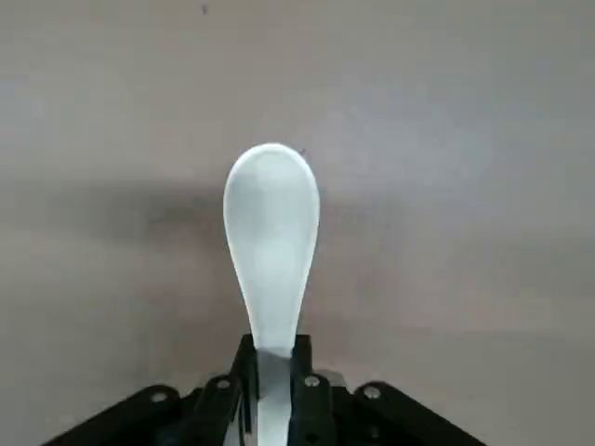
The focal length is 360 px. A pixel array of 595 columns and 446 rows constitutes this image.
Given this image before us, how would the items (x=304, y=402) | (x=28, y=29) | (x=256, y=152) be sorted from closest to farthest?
1. (x=304, y=402)
2. (x=256, y=152)
3. (x=28, y=29)

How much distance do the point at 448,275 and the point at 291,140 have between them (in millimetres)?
119

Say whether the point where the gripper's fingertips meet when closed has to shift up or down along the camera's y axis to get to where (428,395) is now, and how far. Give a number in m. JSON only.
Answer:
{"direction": "down", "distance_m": 0.050}

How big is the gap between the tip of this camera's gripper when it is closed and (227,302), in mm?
67

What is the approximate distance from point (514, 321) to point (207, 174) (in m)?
0.20

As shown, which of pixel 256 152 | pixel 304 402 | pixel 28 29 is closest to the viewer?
pixel 304 402

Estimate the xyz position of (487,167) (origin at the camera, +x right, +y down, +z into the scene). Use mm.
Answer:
(105, -32, 200)

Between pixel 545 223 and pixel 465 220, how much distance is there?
4.6 centimetres

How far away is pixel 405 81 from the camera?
19.5 cm

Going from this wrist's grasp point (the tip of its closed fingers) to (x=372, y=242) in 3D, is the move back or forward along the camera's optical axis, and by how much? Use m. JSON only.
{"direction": "forward", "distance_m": 0.051}

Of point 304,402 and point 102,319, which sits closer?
point 304,402

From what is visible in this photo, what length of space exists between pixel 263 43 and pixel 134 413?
7.09 inches

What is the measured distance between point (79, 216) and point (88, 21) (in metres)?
0.11

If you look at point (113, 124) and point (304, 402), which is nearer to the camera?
point (304, 402)

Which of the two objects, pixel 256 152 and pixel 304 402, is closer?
pixel 304 402

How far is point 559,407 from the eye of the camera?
0.712ft

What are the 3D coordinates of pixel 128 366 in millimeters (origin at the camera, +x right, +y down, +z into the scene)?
(-104, 87, 220)

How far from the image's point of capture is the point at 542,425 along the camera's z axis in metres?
0.22

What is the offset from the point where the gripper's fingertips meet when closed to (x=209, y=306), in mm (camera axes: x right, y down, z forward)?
(-44, -6, 58)

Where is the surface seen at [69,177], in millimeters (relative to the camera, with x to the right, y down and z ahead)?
(-132, -27, 205)

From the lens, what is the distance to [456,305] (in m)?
0.21

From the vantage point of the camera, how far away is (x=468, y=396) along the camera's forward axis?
218mm

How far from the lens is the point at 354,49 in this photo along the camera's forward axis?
0.633 ft

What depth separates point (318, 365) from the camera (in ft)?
0.71

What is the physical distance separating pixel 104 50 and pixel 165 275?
0.13 m

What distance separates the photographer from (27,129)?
0.664 feet

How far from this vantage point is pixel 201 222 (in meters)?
0.21
